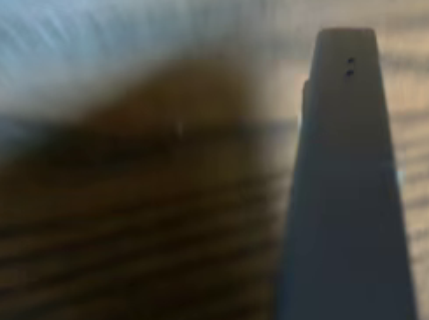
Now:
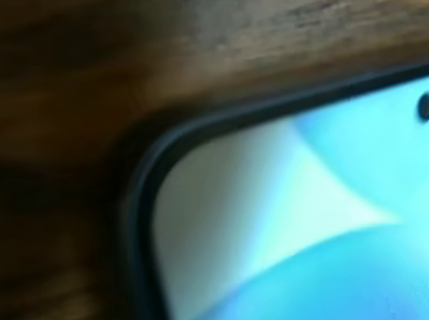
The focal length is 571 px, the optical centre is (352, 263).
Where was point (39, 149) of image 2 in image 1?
moved
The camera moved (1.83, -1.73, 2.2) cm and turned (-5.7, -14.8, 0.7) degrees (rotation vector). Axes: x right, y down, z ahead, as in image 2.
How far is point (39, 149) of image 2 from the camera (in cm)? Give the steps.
Same point in image 1: it moved, so can't triangulate
Depth by eye ≈ 6.5 cm
